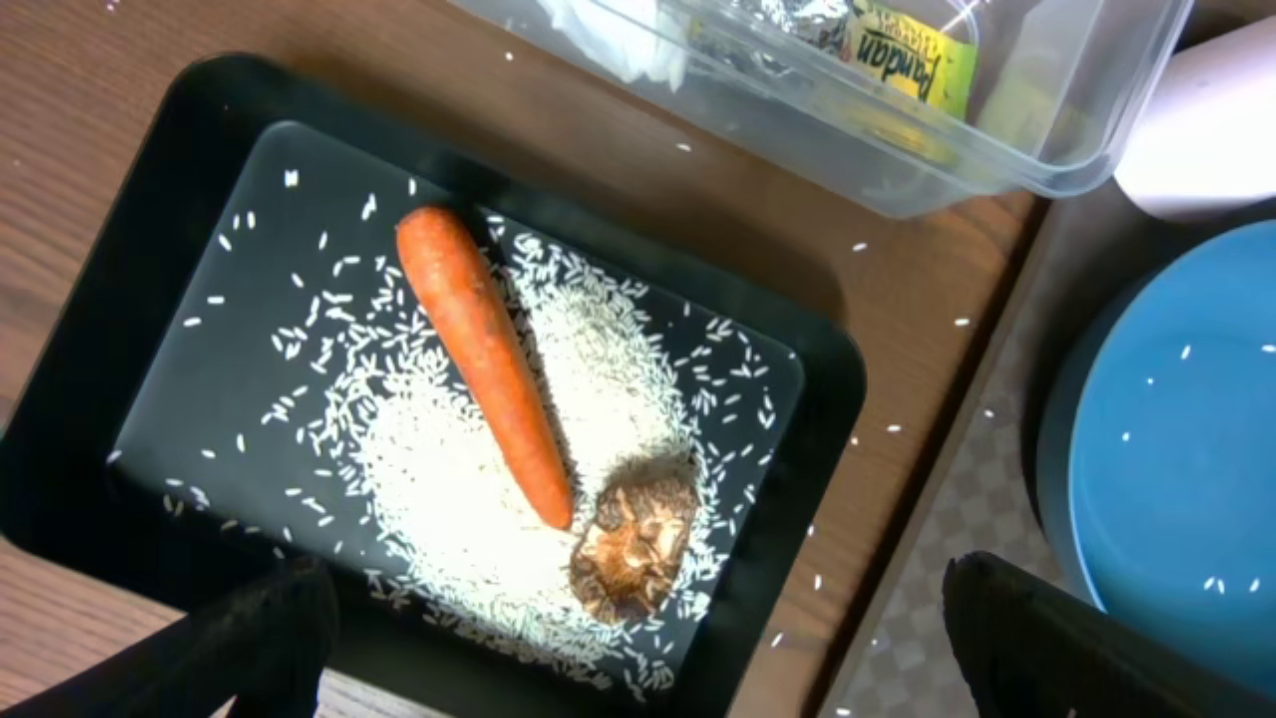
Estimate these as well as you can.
If the carrot were pushed sideways toward the image's middle, would it go right or left?
right

If you faced the camera, which of your ears, left or right, would be nearer to the carrot?
right

